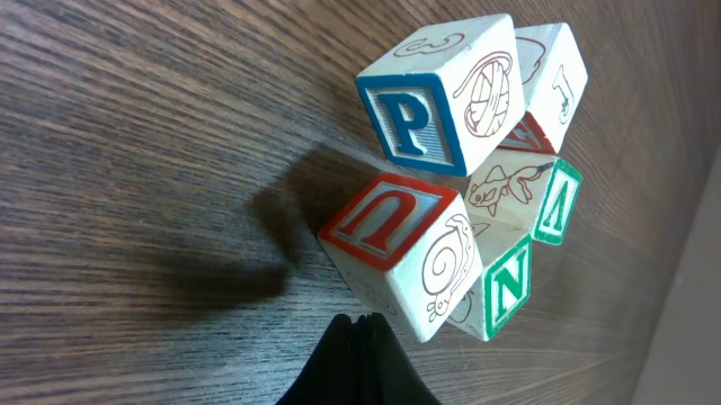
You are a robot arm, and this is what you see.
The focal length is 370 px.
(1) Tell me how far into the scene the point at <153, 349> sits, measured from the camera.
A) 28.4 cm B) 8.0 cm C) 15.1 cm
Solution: B
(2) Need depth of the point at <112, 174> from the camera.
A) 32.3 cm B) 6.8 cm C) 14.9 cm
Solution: B
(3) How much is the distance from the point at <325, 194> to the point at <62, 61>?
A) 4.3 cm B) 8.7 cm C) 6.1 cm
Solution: C
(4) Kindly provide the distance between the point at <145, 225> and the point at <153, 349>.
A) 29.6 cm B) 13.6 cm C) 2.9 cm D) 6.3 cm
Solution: C
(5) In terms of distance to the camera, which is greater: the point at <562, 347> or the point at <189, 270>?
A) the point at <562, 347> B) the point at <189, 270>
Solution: A
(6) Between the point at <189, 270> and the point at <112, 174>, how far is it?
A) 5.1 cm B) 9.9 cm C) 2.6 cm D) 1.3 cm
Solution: C
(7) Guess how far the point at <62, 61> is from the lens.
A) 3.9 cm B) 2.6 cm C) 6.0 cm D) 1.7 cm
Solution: C
